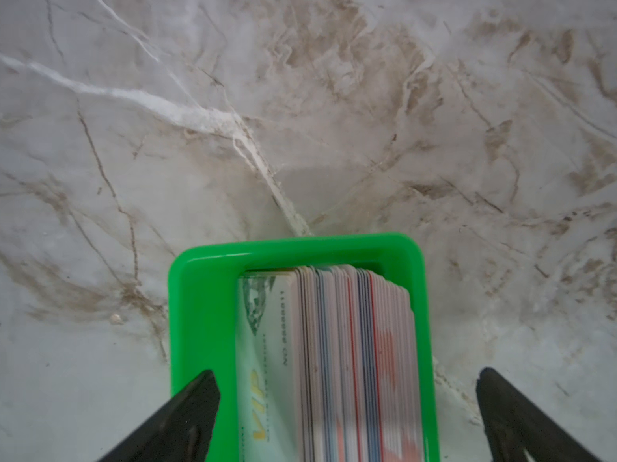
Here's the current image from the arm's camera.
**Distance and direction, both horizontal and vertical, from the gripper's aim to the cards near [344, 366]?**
0.1 inches left and 0.1 inches up

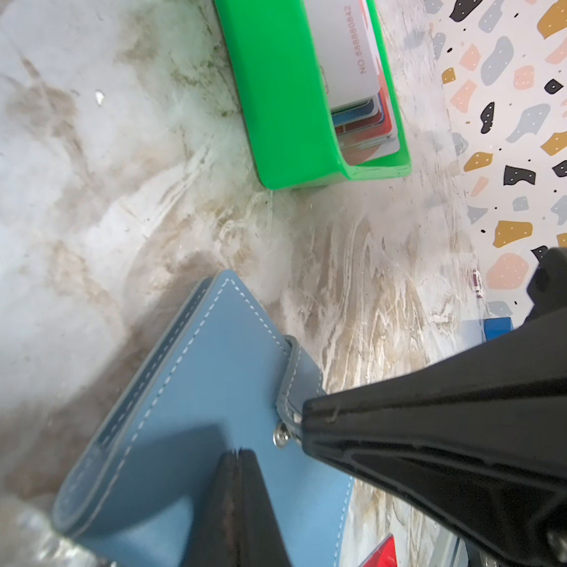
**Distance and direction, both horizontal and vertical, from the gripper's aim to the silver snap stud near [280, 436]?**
0.5 inches right and 0.0 inches up

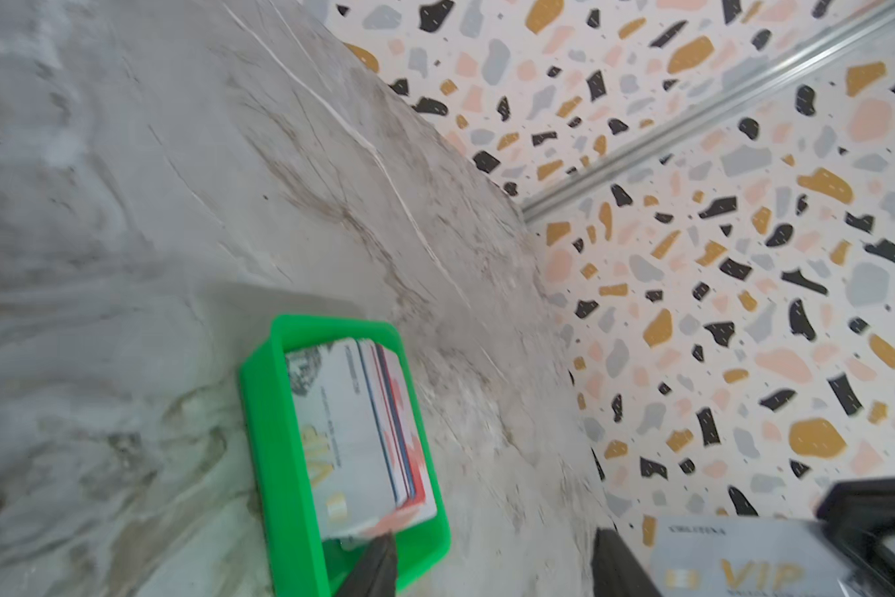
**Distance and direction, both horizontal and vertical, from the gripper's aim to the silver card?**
3.4 inches right and 2.2 inches down

